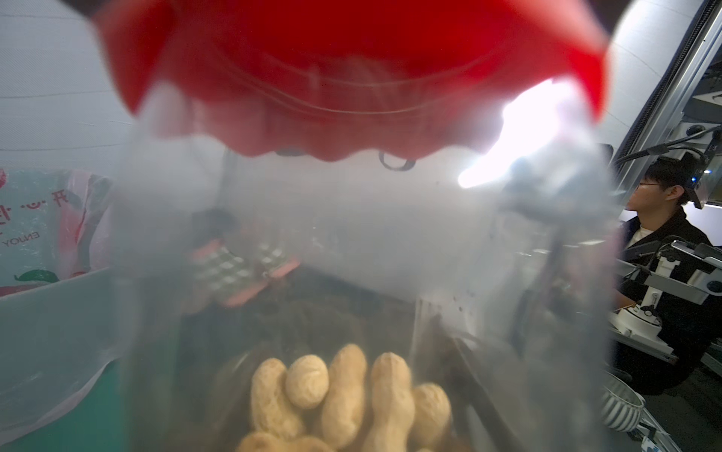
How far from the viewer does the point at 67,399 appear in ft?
0.512

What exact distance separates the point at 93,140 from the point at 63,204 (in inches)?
12.82

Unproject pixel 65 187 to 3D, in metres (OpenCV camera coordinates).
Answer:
(-0.322, -0.031, 0.278)

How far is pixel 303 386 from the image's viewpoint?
72 mm

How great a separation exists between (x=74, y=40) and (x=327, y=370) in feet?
2.170

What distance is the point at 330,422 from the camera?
0.246 feet

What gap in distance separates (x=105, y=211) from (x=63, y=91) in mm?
342

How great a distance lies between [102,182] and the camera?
288mm

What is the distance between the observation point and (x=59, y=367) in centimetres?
15.9

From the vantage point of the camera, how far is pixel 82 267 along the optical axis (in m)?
0.279

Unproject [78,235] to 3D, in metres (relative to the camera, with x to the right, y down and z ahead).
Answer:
(-0.308, 0.018, 0.279)

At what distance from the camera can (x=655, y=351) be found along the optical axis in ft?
2.929

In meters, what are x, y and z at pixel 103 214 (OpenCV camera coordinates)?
(-0.282, -0.004, 0.281)

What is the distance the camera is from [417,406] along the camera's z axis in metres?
0.065

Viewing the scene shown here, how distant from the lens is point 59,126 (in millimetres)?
446

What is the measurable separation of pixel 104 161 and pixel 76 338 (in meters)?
0.539
